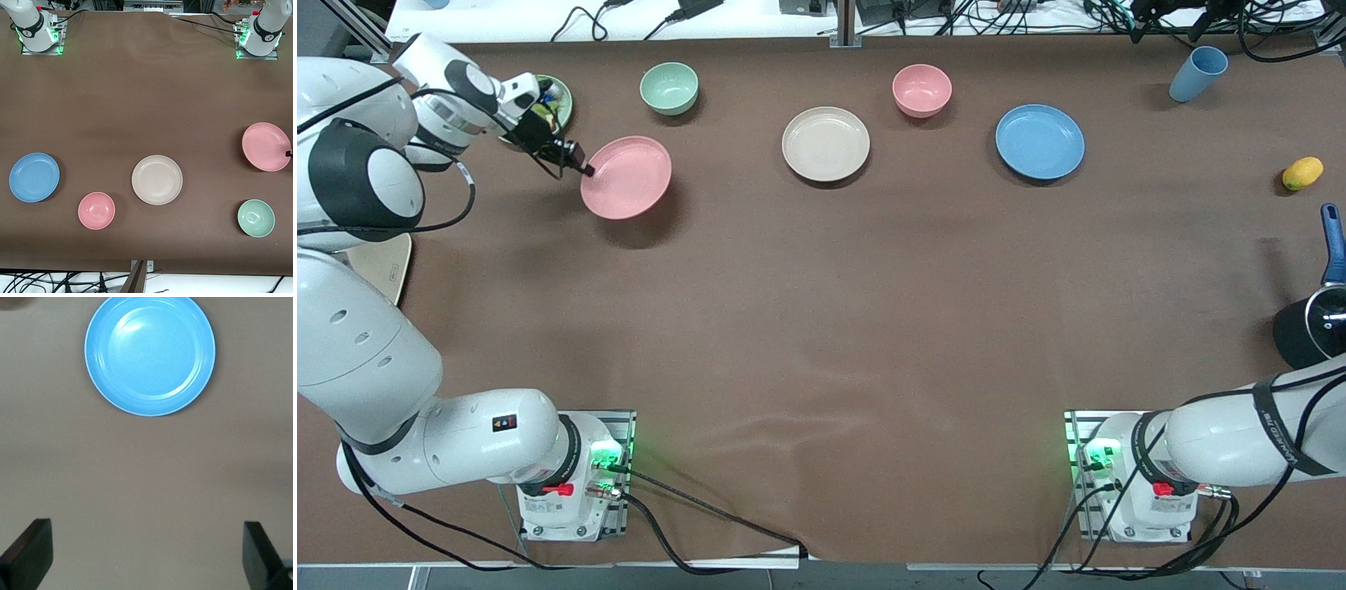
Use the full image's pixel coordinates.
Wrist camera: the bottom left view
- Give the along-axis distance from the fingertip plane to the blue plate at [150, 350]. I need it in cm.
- 36 centimeters.
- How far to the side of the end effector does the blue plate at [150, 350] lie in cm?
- Left: 2 centimeters.
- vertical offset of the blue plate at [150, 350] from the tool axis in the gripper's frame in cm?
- Up: 11 centimeters.
